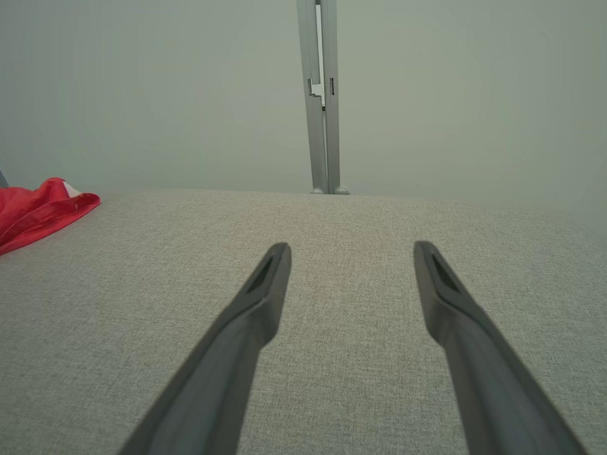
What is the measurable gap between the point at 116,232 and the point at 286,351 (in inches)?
11.02

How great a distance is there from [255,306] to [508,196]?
0.755 metres

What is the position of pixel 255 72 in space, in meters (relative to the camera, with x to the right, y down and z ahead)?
(-0.098, -0.320, 0.656)

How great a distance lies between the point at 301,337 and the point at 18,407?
19.6cm

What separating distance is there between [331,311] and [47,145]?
92.1cm

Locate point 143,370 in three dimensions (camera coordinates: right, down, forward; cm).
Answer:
(-11.3, 10.2, 23.5)

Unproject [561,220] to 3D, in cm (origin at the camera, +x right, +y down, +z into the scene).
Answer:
(33.3, -0.9, 36.4)

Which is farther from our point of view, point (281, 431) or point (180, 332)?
point (180, 332)

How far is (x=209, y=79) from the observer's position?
2.235 feet

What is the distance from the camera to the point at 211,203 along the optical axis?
45.3 centimetres

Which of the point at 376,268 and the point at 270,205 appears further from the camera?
the point at 270,205

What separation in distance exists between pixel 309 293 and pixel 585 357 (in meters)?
0.222

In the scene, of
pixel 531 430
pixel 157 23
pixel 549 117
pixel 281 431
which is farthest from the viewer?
pixel 157 23

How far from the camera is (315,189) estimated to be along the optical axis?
0.759 metres

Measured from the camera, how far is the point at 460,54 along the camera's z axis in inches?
21.40

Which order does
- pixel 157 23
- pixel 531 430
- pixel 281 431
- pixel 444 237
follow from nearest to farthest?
pixel 531 430 → pixel 281 431 → pixel 444 237 → pixel 157 23

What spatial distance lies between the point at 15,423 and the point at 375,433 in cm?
23.4

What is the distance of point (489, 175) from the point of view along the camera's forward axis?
64.4cm

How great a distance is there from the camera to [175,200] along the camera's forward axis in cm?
47.4

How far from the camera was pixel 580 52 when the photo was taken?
47.9 centimetres

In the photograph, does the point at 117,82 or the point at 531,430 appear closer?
the point at 531,430

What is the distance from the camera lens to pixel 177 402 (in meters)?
0.061

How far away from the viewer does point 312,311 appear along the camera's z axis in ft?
0.863
